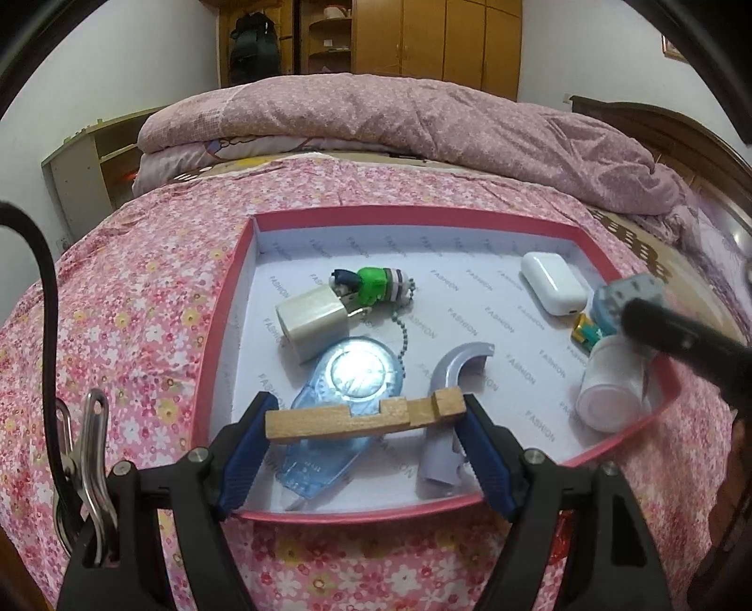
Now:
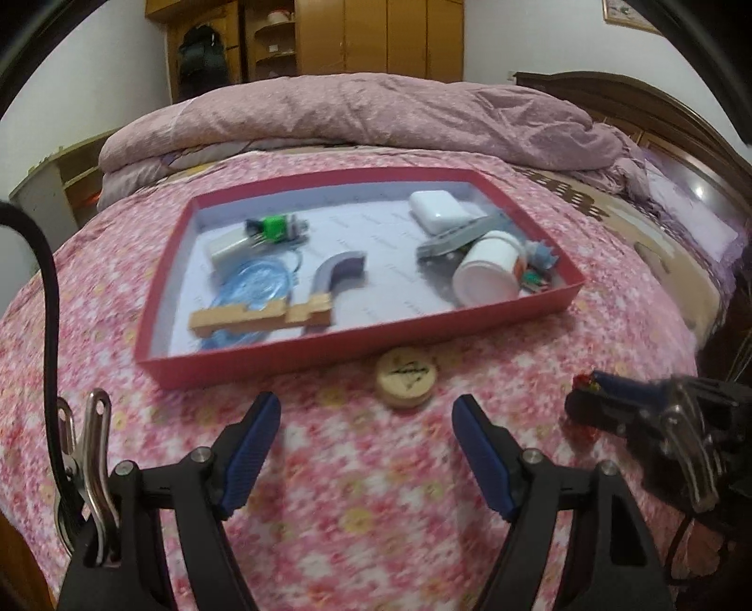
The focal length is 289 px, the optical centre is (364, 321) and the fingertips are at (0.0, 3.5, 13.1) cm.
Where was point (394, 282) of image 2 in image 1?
[516, 383]
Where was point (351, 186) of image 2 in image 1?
[452, 230]
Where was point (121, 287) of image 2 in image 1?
[151, 330]
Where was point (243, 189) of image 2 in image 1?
[320, 214]
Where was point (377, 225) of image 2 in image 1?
[488, 291]
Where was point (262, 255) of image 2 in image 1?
[357, 325]
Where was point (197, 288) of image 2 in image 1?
[263, 358]
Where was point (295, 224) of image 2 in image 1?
[402, 285]
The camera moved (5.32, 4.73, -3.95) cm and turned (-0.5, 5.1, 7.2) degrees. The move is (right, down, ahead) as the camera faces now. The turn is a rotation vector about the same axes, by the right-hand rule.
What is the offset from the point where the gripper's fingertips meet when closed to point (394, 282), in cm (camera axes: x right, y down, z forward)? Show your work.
Match in image 1: (516, 383)
Lens distortion: too large to triangulate
Depth by eye ≈ 18.5 cm
Right of the camera = (x - centre x) · depth / focal length = (394 - 364) · 18.5 / 289 = 1.9 cm
Down from the camera = (y - centre y) · depth / focal length = (282 - 321) · 18.5 / 289 = -2.5 cm
Offset = (right, down, depth) - fingertips = (1.9, -2.5, 18.5) - (0.0, 3.5, 13.1) = (1.9, -6.0, 5.4) cm
Between the fingers? no
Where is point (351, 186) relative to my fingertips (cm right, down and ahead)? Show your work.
Match in image 1: (452, 230)
Lens distortion: too large to triangulate
Depth by eye ≈ 24.4 cm
Right of the camera ≈ -1.2 cm
Down from the camera ≈ -12.3 cm
Offset = (right, down, depth) - fingertips = (-1.2, -12.3, 24.4) - (0.0, 3.5, 13.1) = (-1.2, -15.8, 11.3) cm
Between the fingers? no
